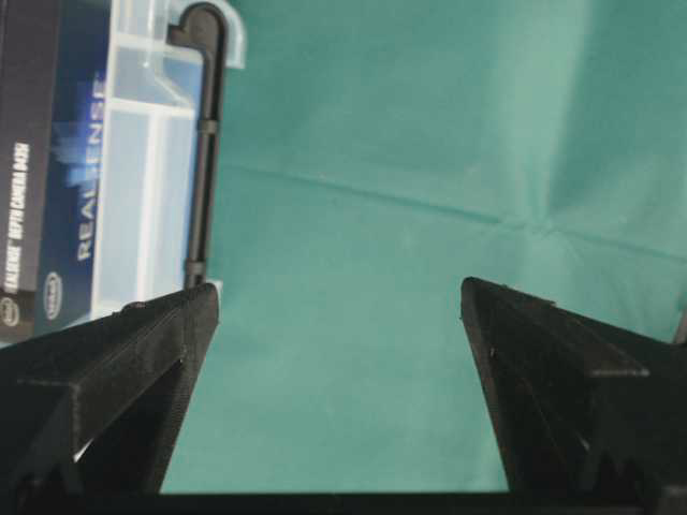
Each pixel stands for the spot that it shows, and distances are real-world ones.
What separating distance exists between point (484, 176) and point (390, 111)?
0.207 feet

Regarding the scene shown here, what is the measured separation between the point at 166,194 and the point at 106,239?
24 millimetres

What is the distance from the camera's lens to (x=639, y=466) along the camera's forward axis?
0.270ft

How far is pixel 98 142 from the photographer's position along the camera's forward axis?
0.312 meters

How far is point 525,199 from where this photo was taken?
385mm

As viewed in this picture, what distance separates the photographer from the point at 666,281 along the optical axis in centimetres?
38.8

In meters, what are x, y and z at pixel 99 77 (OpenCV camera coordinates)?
(-0.103, -0.081, 0.301)

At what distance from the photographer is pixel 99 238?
0.229 metres

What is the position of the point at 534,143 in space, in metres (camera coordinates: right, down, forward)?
(0.106, -0.067, 0.379)

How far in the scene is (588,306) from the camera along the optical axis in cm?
39.4

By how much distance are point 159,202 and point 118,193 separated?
0.52 inches

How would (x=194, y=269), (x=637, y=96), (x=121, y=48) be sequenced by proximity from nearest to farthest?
(x=121, y=48), (x=194, y=269), (x=637, y=96)

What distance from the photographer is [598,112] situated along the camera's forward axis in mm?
373

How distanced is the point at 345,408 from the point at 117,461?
30.3cm

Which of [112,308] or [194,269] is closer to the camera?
[112,308]

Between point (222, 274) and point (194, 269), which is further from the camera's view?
point (222, 274)

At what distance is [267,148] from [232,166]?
0.89 inches

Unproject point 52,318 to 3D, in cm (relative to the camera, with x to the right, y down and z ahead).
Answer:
(-12.3, 2.2, 29.9)

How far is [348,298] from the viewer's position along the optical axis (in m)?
0.402

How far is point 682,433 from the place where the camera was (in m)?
0.079

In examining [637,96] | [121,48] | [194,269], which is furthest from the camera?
[637,96]

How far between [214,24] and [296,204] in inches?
5.24

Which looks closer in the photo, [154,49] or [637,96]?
[154,49]
